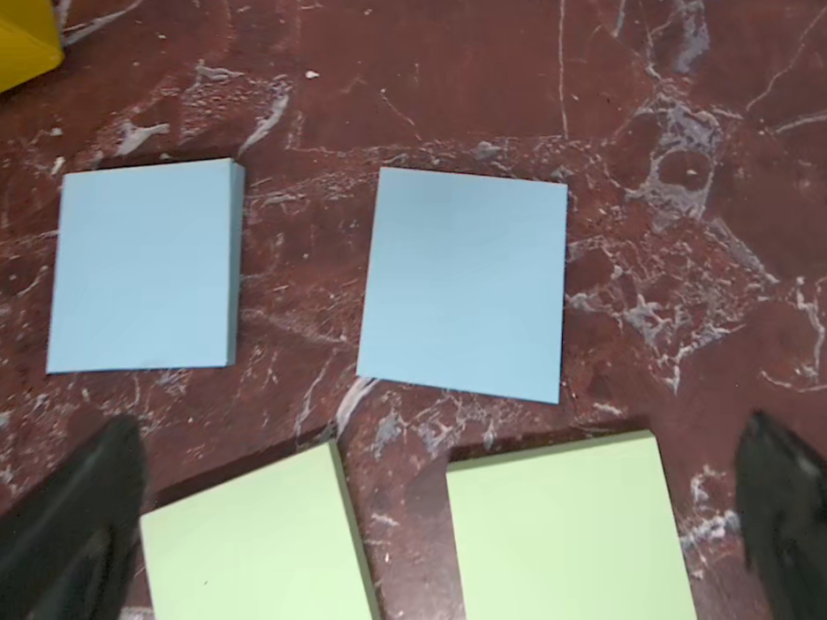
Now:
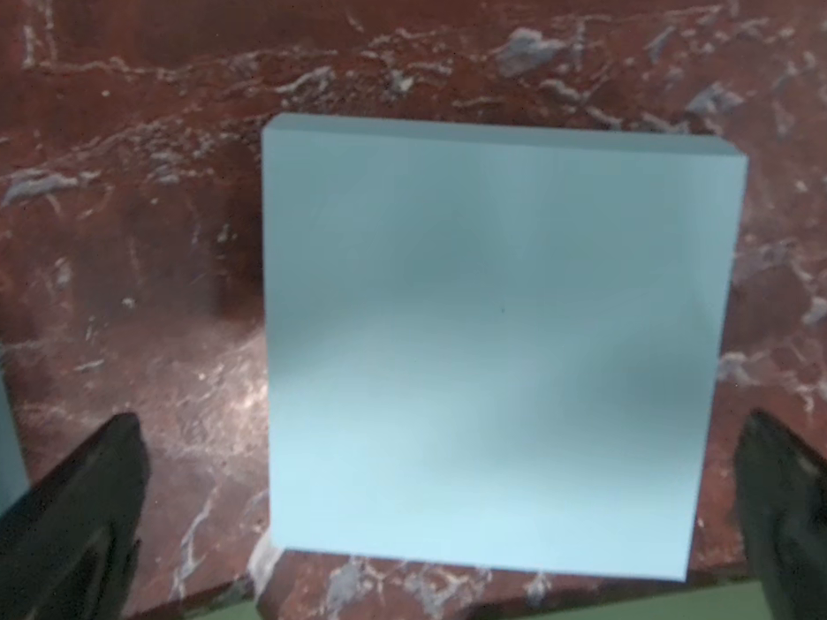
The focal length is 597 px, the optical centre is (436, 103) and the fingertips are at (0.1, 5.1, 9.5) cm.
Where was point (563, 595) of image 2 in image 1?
[503, 442]
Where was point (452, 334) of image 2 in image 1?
[448, 258]
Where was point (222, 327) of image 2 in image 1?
[345, 270]
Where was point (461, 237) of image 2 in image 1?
[454, 213]
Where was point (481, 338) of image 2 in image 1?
[460, 261]
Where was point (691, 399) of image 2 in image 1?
[546, 302]
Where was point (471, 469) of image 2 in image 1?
[454, 330]
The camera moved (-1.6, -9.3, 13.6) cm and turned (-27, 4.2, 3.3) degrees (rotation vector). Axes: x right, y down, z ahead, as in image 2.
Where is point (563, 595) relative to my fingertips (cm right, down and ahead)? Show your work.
Same point in image 1: (503, 442)
Lens distortion: small
Without the rotation = (503, 442) rotated by (27, -4.2, -3.3) degrees = (462, 127)
Shift in y = 127 - 595 = -468 px
Pixels from centre = 127 - 103 = 24 px
Depth = (focal length × move down - pixels from centre × move ahead) / shift = (597 × (-9.3) - 24 × 13.6) / (-468) = (-5552.1 - 326.4) / (-468) = -5878.5 / (-468) = 12.6 cm
Right of the camera ≈ 2.7 cm
Down from the camera ≈ 9.7 cm
Offset = (right, down, depth) - fingertips = (2.7, 9.7, 12.6) - (0.1, 5.1, 9.5) = (2.6, 4.6, 3.1) cm
Between the fingers? no
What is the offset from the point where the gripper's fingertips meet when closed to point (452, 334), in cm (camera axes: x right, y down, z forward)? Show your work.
Same point in image 1: (448, 258)
Lens distortion: small
Without the rotation = (448, 258) rotated by (27, -4.2, -3.3) degrees = (404, -28)
Shift in y = -28 - 334 = -362 px
Pixels from centre = -28 - 103 = -131 px
Depth = (focal length × move down - pixels from centre × move ahead) / shift = (597 × (-9.3) - (-131) × 13.6) / (-362) = (-5552.1 - (-1781.6)) / (-362) = -3770.5 / (-362) = 10.4 cm
Right of the camera ≈ 0.3 cm
Down from the camera ≈ 3.8 cm
Offset = (right, down, depth) - fingertips = (0.3, 3.8, 10.4) - (0.1, 5.1, 9.5) = (0.2, -1.3, 0.9) cm
Between the fingers? maybe
